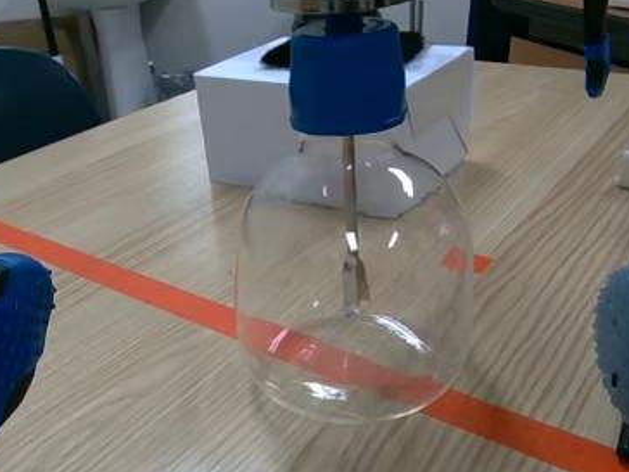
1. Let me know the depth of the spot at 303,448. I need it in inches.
9.9 inches
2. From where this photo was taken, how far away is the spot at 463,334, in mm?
251 millimetres
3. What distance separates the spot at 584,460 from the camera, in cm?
24.1 centimetres
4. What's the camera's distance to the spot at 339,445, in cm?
25.2 centimetres
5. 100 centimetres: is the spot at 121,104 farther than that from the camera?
Yes
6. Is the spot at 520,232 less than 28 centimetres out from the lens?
No
